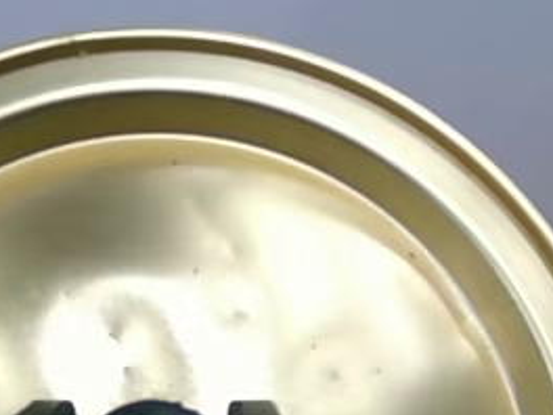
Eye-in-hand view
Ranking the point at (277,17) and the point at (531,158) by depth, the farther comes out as the point at (531,158).
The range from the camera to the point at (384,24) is 45 cm.
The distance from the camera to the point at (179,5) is 38 cm.
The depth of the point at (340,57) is 44 cm.
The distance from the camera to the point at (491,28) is 49 cm.
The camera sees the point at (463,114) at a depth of 51 cm.
